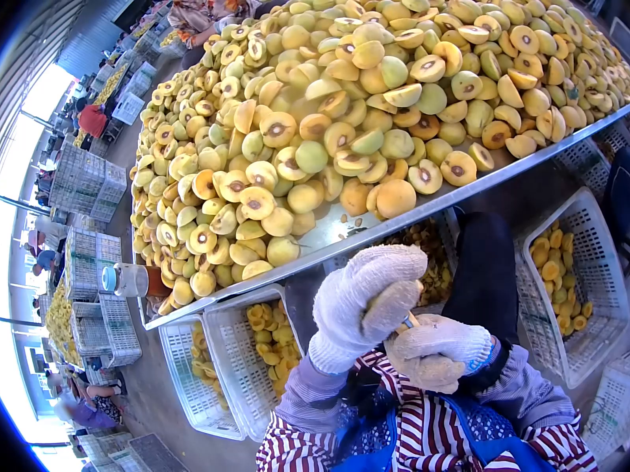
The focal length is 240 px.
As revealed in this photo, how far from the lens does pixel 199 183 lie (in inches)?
18.90

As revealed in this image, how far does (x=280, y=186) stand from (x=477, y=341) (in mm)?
434

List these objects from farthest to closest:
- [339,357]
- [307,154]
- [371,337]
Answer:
1. [307,154]
2. [339,357]
3. [371,337]

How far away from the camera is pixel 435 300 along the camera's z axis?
2.262 ft

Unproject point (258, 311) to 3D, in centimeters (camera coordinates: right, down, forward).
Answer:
(-21.8, 28.7, 88.2)

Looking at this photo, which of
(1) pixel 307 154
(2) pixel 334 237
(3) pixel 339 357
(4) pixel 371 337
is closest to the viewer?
(4) pixel 371 337

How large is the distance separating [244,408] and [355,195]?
2.621 feet

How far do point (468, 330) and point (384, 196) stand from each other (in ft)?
0.914

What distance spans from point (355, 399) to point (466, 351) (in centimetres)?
16.5

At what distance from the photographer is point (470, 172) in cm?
36.8

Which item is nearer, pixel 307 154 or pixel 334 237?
pixel 307 154

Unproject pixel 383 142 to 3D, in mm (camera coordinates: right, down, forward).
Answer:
(125, -174, 414)

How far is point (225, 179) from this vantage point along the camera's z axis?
0.479 meters

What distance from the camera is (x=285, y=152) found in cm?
44.4

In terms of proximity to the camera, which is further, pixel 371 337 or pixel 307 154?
pixel 307 154

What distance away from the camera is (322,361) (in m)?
0.231

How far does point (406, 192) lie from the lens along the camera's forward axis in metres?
0.406

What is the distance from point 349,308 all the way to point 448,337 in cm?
10.1

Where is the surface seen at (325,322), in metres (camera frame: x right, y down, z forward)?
(0.009, 0.078, 0.210)

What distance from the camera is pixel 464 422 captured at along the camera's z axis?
183 mm

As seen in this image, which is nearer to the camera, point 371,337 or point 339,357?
point 371,337

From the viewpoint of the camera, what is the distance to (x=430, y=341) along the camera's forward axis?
0.183 meters

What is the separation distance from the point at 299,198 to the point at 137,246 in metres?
0.648
